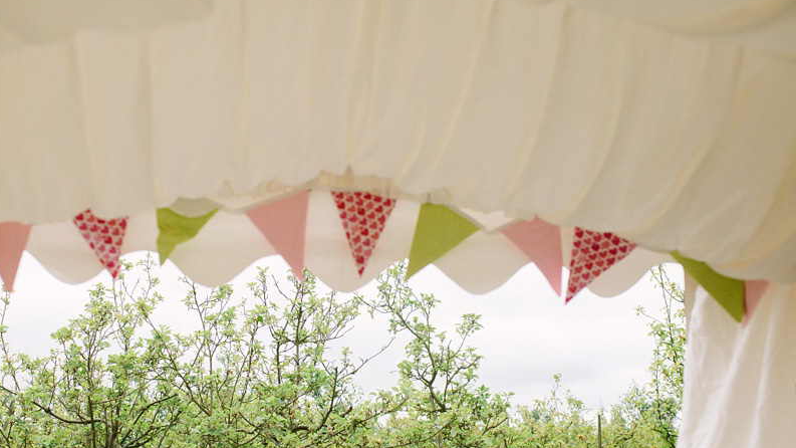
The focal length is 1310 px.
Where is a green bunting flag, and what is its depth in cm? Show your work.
Position in the image: (436, 235)
Opposite edges: (406, 277), (457, 213)
Span in pixels = sqrt((457 - 406)^2 + (277 - 213)^2) = 82 px
Real span ≈ 19.3 cm
Depth = focal length * real span / span in pixels = 1310 * 19.3 / 82 = 308.3 cm
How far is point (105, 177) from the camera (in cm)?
276.6
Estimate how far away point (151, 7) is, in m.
2.52
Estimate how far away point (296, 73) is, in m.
2.73
